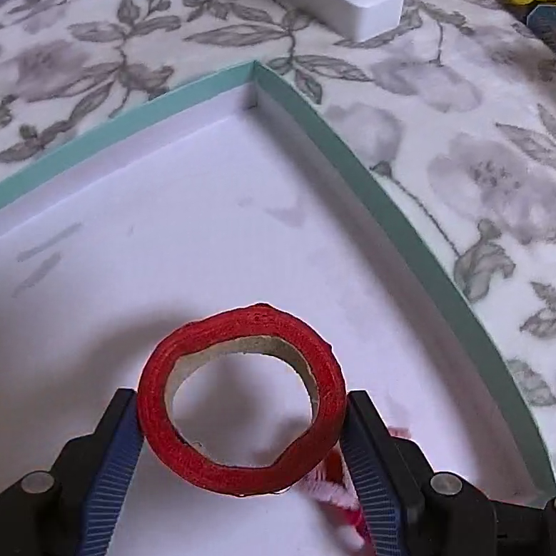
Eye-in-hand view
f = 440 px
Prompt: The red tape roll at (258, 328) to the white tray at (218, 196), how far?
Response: 93 mm

